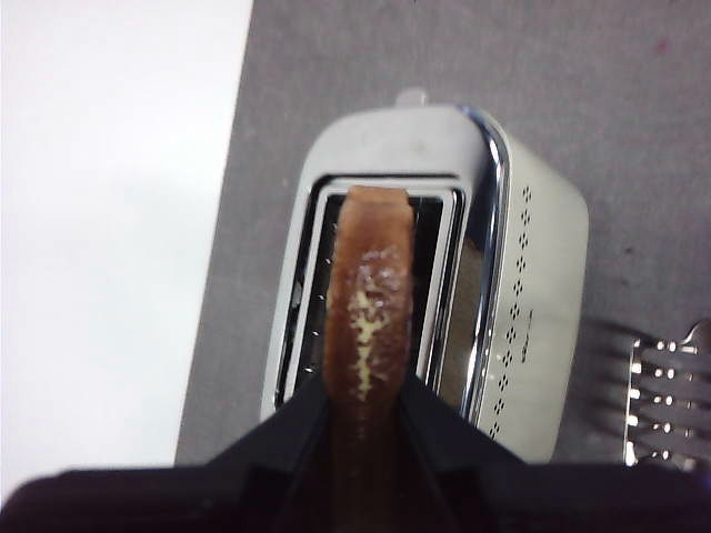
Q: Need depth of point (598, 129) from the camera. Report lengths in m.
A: about 0.409 m
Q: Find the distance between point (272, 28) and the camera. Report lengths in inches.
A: about 27.1 in
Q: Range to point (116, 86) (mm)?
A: about 601 mm
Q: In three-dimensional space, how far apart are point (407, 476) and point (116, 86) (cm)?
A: about 64.0 cm
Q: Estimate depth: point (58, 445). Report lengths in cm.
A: about 59.8 cm
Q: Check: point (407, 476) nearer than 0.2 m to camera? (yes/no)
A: yes
